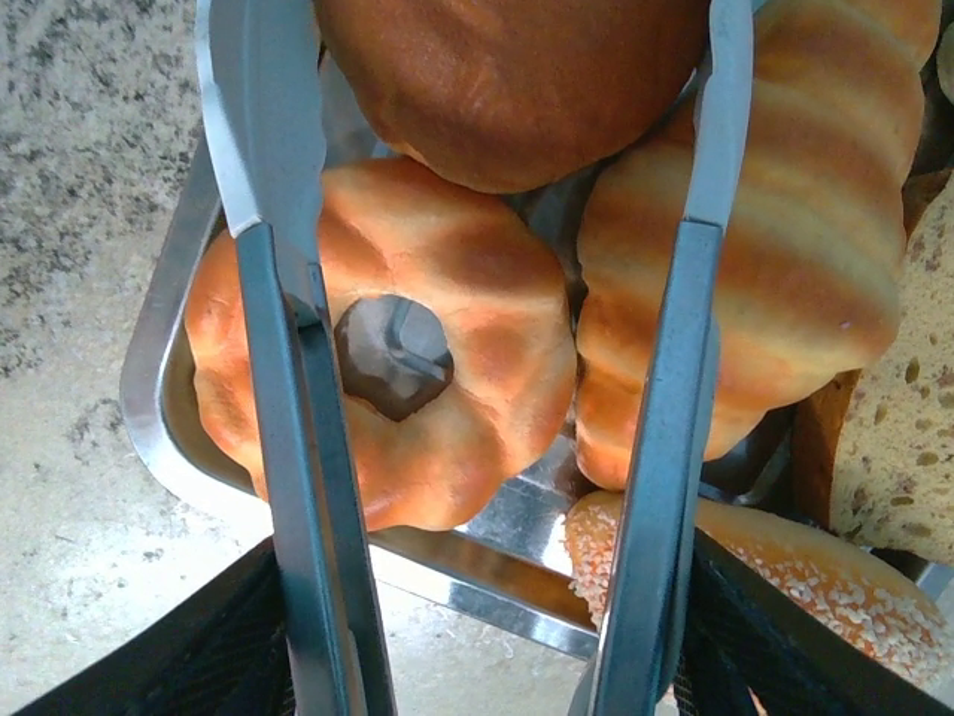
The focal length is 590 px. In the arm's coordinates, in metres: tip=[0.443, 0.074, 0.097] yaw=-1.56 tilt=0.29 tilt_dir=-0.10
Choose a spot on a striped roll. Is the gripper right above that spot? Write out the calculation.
Striped roll: pixel (775, 255)
Going straight down, the gripper lands at: (479, 431)
Error right in the picture ≈ 0.063 m
Error up in the picture ≈ 0.046 m
Picture right, in the arm's axes = (cos(yaw), sin(yaw)) = (cos(-1.56), sin(-1.56)) = (0.011, -1.000)
Picture up, in the arm's axes = (-sin(yaw), cos(yaw)) = (1.000, 0.011)
Move = error right × picture right + error up × picture up = 0.063 × (0.011, -1.000) + 0.046 × (1.000, 0.011) = (0.047, -0.062) m
Target = tip + move = (0.443, 0.074) + (0.047, -0.062) = (0.490, 0.012) m
Distance to move = √(0.047² + (-0.062)²) = 0.078 m
Lined up (within 0.02 m)? 0.078 ≥ 0.02, so no
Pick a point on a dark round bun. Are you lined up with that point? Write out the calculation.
Dark round bun: pixel (506, 75)
Going straight down, the gripper lands at: (479, 431)
Error right in the picture ≈ 0.006 m
Error up in the picture ≈ 0.083 m
Picture right, in the arm's axes = (cos(yaw), sin(yaw)) = (cos(-1.56), sin(-1.56)) = (0.011, -1.000)
Picture up, in the arm's axes = (-sin(yaw), cos(yaw)) = (1.000, 0.011)
Move = error right × picture right + error up × picture up = 0.006 × (0.011, -1.000) + 0.083 × (1.000, 0.011) = (0.083, -0.005) m
Target = tip + move = (0.443, 0.074) + (0.083, -0.005) = (0.526, 0.069) m
Distance to move = √(0.083² + (-0.005)²) = 0.083 m
Lined up (within 0.02 m)? 0.083 ≥ 0.02, so no
